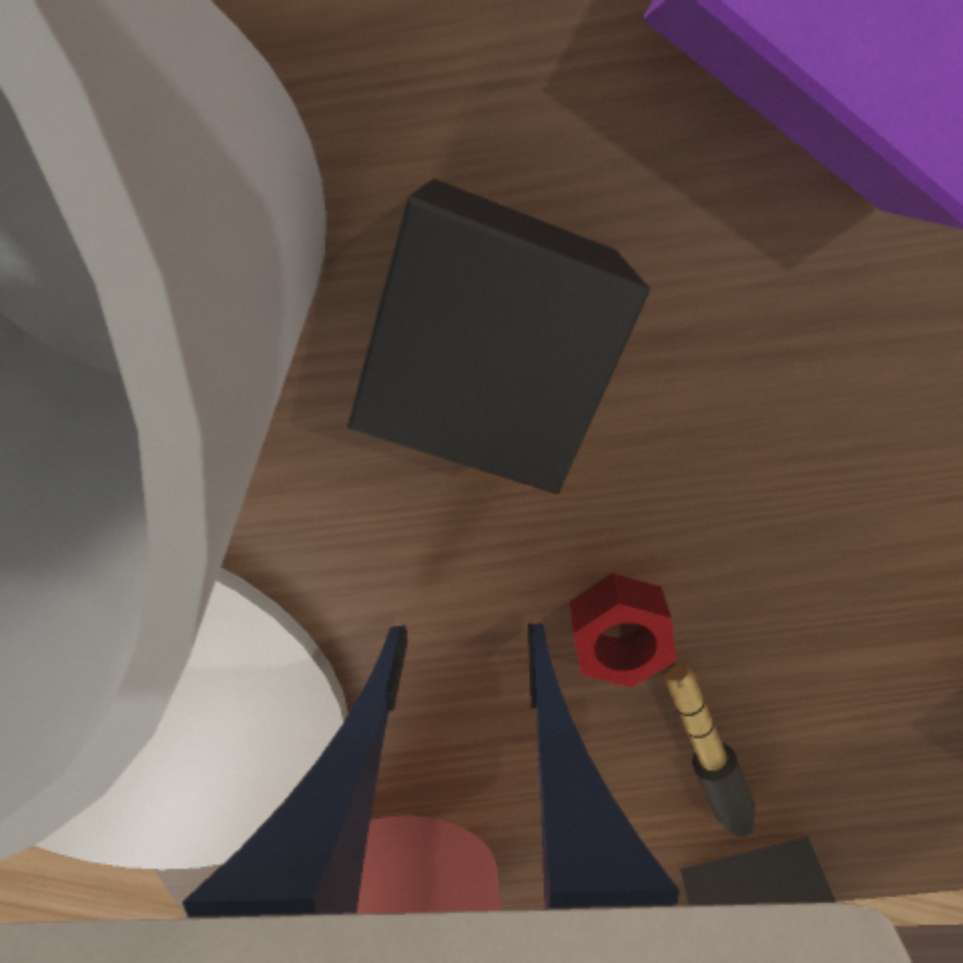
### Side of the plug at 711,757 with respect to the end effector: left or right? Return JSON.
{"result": "right"}

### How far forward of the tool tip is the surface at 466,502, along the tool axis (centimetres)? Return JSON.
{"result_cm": 0.5}

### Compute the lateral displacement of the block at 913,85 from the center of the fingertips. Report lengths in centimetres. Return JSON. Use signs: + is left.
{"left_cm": -5.4}

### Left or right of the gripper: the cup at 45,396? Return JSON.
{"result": "left"}

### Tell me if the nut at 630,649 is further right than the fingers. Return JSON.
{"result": true}

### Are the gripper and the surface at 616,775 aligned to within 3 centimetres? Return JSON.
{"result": false}

